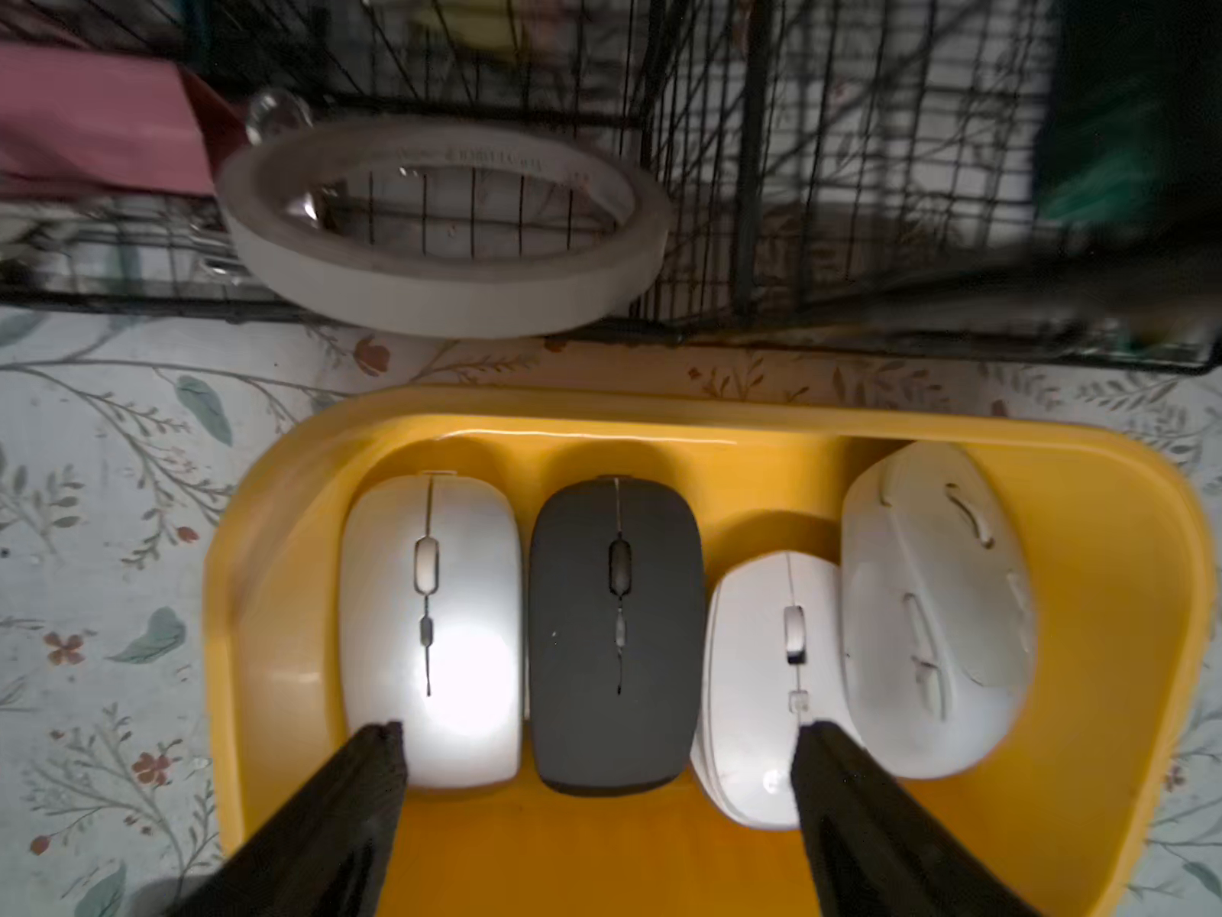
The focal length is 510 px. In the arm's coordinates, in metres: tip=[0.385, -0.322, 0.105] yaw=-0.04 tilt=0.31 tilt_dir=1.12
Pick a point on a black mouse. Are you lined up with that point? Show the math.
Black mouse: at (618, 635)
Spot straight below the gripper: (564, 594)
Gap right in the image ≈ 0.017 m
Gap up in the image ≈ -0.012 m
Image right, in the arm's axes = (cos(yaw), sin(yaw)) = (cos(-0.04), sin(-0.04)) = (0.999, -0.040)
Image up, in the arm's axes = (-sin(yaw), cos(yaw)) = (0.040, 0.999)
Move = gap right × image right + gap up × image up = 0.017 × (0.999, -0.040) + (-0.012) × (0.040, 0.999) = (0.017, -0.013) m
New position = tip + move = (0.385, -0.322) + (0.017, -0.013) = (0.402, -0.335) m
Length of the move = √(0.017² + (-0.013)²) = 0.021 m
Lined up (within 0.02 m)? 0.021 ≥ 0.02, so no
